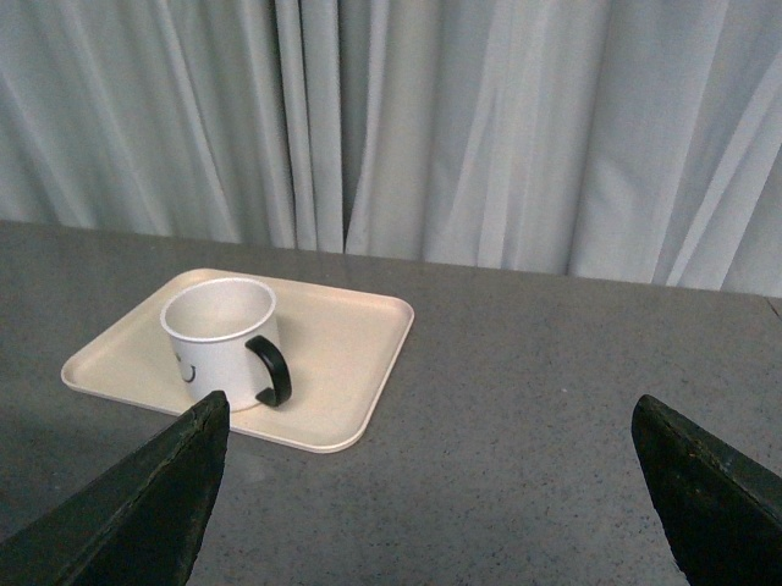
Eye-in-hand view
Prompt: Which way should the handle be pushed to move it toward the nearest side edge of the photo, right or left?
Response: left

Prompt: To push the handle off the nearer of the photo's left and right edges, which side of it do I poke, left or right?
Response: right

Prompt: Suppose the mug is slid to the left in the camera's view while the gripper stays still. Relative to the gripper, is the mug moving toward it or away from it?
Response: away from it

